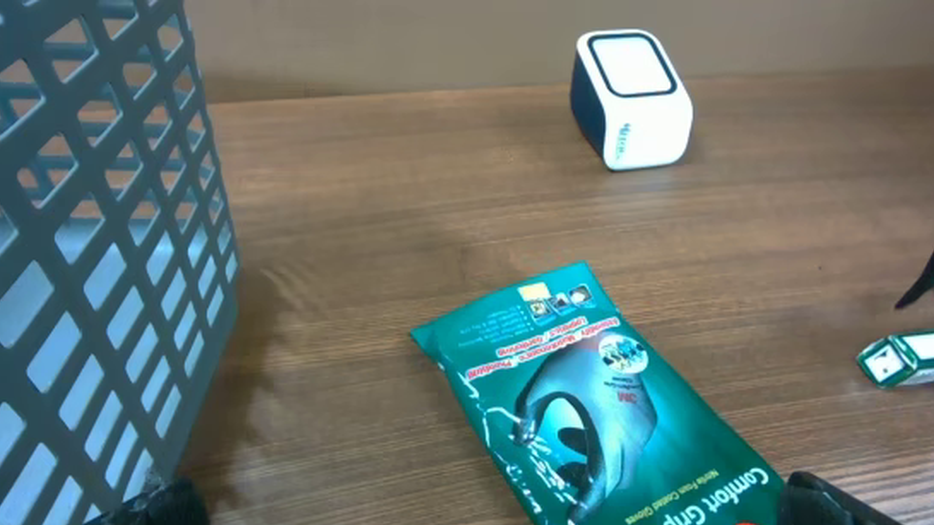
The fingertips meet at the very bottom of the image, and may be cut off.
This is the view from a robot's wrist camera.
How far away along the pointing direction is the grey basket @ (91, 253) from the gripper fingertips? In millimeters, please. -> Something like 111 millimetres.
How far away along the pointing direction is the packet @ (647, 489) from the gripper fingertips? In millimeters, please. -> Something like 147 millimetres.
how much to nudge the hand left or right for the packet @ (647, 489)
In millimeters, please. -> 80 millimetres to the right, approximately.
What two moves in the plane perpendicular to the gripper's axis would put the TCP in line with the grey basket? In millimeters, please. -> Shift it 141 millimetres to the left and 5 millimetres up.
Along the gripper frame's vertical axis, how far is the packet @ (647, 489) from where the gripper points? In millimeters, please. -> For the arm to point straight at the packet @ (647, 489), its up/down shift in the gripper frame is 139 millimetres down.
